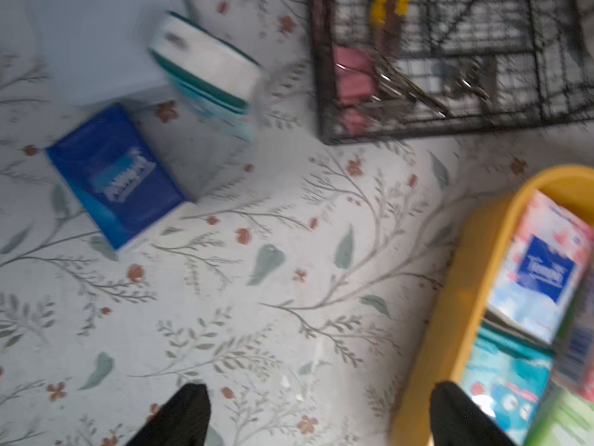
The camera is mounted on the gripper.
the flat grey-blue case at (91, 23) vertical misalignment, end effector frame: 11 cm up
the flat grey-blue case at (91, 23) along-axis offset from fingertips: 16 cm
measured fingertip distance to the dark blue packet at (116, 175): 17 cm
